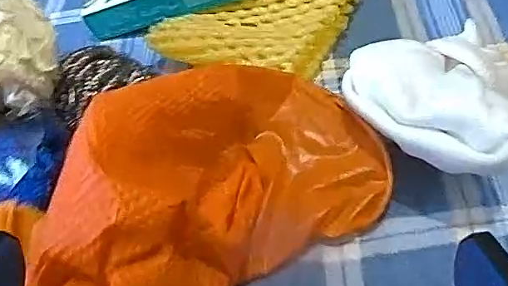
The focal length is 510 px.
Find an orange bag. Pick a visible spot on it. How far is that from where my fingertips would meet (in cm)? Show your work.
Where the fingertips would meet: pixel (248, 228), depth ≈ 12.9 cm
Orange bag: pixel (194, 181), depth ≈ 15.3 cm
Forward = object depth - fingertip depth = 15.3 - 12.9 = 2.4 cm
Right of the fingertips ≈ -1.6 cm
Down from the fingertips ≈ -0.8 cm
Total distance = √(forward² + right² + down²) = √(2.4² + (-1.6)² + (-0.8)²) = 3.0 cm
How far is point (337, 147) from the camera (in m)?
0.175
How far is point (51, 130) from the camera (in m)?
0.177
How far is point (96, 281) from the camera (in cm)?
12.0
